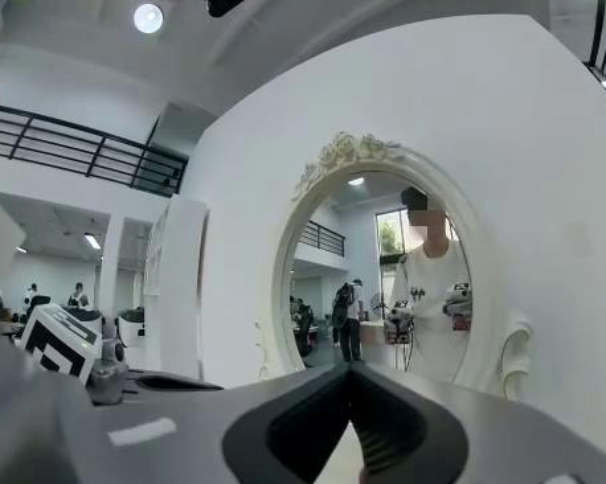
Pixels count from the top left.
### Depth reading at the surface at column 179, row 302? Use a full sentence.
The surface at column 179, row 302 sits 46.9 inches from the camera.

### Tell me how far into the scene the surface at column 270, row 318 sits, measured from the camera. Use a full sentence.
In this image, the depth of the surface at column 270, row 318 is roughly 19.9 inches.

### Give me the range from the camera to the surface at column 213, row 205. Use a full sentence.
In this image, the depth of the surface at column 213, row 205 is roughly 49.4 inches.

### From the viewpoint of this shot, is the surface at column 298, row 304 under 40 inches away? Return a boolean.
true

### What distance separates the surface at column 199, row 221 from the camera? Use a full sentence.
In camera coordinates, the surface at column 199, row 221 has a depth of 55.1 inches.

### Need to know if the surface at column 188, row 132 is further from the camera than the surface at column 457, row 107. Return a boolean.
true

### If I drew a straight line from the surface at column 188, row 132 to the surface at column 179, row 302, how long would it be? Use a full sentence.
The 3D distance between the surface at column 188, row 132 and the surface at column 179, row 302 comes to 185.4 inches.

